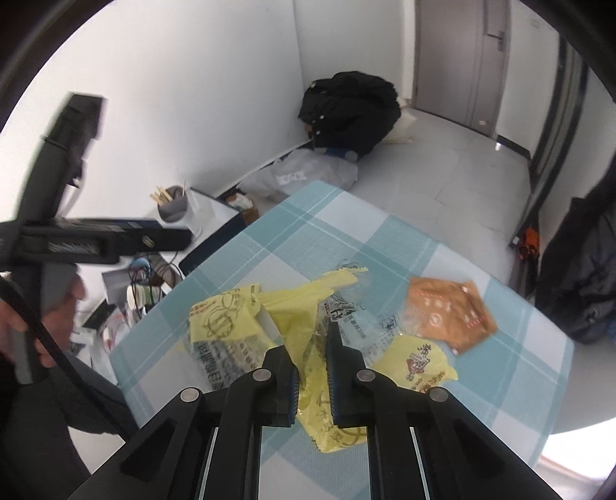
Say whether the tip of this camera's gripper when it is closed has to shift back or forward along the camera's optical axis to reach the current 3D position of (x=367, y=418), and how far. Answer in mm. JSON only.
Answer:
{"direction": "back", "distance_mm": 68}

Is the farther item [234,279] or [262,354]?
[234,279]

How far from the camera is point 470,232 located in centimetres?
82.3

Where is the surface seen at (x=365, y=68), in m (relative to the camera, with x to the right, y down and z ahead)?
(0.353, -1.370, 1.177)

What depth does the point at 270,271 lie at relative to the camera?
0.254m

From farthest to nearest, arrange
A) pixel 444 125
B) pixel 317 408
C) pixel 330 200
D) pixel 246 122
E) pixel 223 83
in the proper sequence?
pixel 444 125, pixel 246 122, pixel 223 83, pixel 330 200, pixel 317 408

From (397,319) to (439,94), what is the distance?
2364 millimetres

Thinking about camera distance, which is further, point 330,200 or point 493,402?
point 330,200

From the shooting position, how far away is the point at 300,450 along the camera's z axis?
0.150 m

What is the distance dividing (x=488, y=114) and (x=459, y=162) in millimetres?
962

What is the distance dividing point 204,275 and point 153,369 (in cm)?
12.5

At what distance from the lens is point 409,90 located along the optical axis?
1.671 metres

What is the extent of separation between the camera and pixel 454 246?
2.591 feet

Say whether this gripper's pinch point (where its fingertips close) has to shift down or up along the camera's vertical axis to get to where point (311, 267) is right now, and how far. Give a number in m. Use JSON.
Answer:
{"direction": "up", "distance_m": 0.037}

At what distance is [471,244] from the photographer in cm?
78.7

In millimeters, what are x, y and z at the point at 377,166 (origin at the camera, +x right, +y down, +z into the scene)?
(324, -522, 1116)

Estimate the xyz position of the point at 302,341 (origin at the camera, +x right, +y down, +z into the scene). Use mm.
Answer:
(-5, 31, 95)

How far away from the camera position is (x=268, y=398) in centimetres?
6.8

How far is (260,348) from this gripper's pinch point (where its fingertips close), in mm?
72

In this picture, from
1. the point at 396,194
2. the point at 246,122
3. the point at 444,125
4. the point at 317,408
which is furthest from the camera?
the point at 444,125

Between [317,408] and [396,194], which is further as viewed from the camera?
[396,194]

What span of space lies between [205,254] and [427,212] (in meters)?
0.857

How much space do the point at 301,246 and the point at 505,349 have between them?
25.4cm

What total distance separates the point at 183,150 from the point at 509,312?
1.001 meters

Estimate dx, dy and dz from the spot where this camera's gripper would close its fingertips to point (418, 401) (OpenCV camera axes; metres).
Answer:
(0.032, 0.007, -0.067)

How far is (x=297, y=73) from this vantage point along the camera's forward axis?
0.847m

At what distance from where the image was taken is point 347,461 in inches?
5.58
